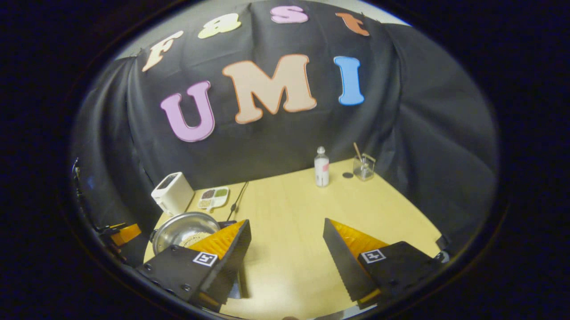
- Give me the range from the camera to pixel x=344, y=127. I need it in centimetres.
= 72.5
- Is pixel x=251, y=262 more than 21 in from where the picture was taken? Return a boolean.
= false
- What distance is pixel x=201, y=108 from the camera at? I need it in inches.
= 21.6
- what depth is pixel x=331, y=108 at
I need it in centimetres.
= 65.8
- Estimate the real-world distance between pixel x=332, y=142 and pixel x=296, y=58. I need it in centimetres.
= 54.5
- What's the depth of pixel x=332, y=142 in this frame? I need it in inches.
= 29.7
